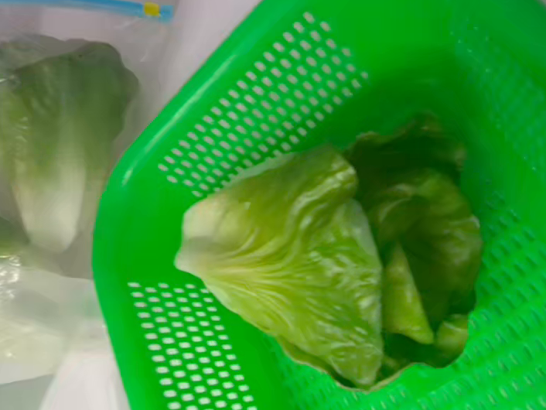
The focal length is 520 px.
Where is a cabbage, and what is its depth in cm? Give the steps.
Location: (277, 241)
Endpoints: (253, 173), (305, 362)
Size in pixels = sqrt((305 - 253)**2 + (362 - 173)**2) = 196 px
Real size ~ 9.7 cm
Depth = focal length * real size / size in pixels = 520 * 9.7 / 196 = 25.7 cm
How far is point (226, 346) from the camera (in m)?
0.356
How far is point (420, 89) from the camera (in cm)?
32.1
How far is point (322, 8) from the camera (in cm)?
28.7
